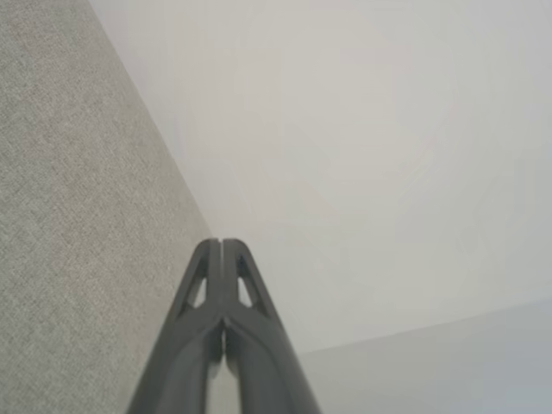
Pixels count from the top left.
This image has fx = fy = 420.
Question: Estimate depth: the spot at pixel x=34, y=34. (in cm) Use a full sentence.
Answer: The estimated depth of the spot at pixel x=34, y=34 from the camera is 27.1 centimetres.

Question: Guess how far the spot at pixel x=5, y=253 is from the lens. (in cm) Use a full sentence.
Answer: The spot at pixel x=5, y=253 sits 18.5 centimetres from the camera.

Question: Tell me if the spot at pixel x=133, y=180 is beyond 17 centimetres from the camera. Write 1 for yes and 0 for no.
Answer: 1

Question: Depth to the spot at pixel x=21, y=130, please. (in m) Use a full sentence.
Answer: From the viewpoint of this photo, the spot at pixel x=21, y=130 is 0.225 metres away.

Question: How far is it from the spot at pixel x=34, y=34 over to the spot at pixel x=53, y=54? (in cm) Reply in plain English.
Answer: Straight-line distance, the spot at pixel x=34, y=34 to the spot at pixel x=53, y=54: 1.8 centimetres.

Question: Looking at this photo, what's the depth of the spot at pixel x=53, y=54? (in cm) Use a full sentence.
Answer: The spot at pixel x=53, y=54 is at a depth of 28.6 centimetres.

